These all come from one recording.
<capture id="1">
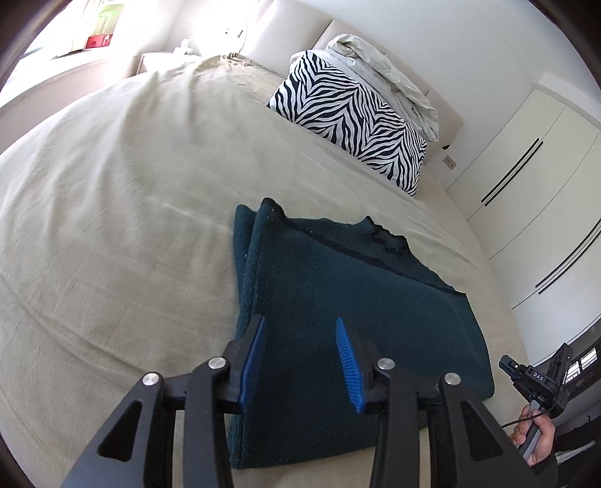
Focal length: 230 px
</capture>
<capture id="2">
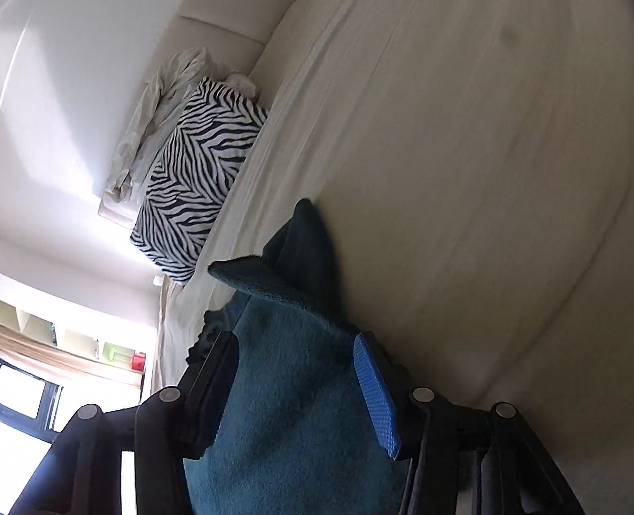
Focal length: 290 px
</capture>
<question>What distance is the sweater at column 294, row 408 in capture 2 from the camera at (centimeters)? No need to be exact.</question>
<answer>16 centimeters</answer>
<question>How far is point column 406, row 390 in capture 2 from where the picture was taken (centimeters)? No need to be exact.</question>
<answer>8 centimeters</answer>
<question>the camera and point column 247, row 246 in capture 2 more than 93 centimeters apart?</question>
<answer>nope</answer>
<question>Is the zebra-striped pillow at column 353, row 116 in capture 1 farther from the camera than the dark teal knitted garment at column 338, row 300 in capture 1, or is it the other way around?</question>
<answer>the zebra-striped pillow</answer>
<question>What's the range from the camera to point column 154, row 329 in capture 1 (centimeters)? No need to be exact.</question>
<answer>14 centimeters</answer>
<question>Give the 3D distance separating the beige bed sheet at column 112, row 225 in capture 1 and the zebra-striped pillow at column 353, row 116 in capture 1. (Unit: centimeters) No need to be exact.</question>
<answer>72 centimeters</answer>
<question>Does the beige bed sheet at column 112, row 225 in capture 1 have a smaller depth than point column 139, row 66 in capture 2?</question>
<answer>yep</answer>
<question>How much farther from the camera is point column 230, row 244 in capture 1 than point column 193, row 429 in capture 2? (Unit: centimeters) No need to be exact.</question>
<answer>16 centimeters</answer>
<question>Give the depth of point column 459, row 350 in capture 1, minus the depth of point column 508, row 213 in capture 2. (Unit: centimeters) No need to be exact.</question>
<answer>19 centimeters</answer>
